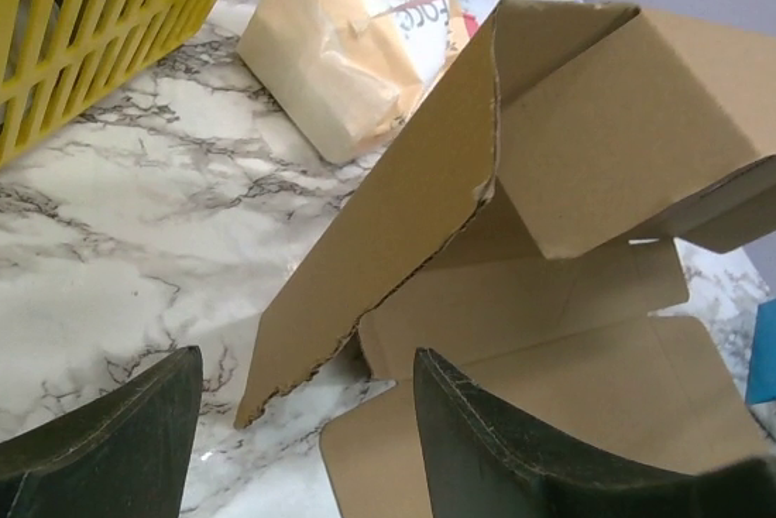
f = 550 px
Taken left-right from the claw, the paper box @ x=587, y=136 is located 3.3 in right.
The along-axis distance from the fingertips to the paper box @ x=587, y=136 works out to 2.3 in.
